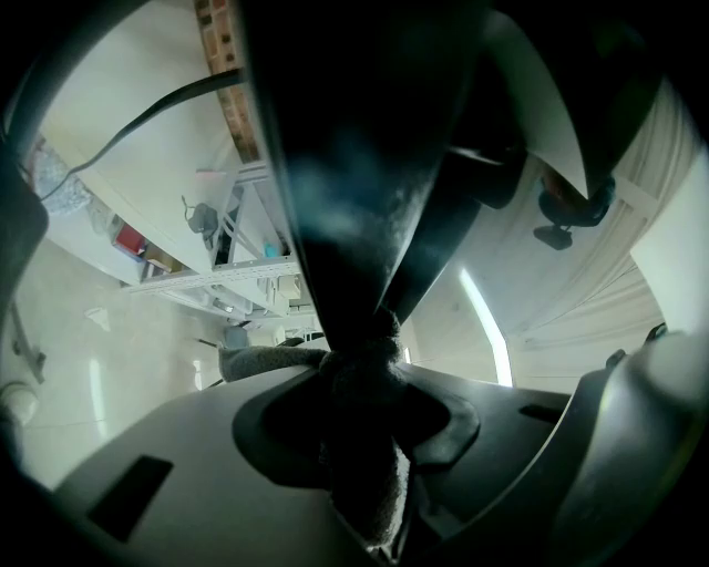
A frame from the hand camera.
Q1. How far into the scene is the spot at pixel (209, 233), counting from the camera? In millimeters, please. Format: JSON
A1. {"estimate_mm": 451}

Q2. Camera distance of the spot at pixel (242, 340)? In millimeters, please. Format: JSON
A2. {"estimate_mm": 1272}

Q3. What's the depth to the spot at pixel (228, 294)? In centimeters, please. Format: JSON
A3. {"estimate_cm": 78.1}

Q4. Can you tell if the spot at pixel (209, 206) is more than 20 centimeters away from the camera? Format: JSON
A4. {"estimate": true}

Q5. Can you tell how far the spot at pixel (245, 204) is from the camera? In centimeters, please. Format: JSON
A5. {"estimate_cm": 75.4}

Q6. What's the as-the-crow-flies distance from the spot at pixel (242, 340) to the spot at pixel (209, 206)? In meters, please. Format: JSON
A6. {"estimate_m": 1.224}

